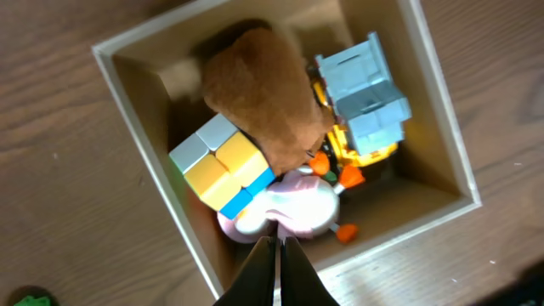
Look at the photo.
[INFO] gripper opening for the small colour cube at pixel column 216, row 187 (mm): 34
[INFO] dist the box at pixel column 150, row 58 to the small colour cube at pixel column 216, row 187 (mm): 105
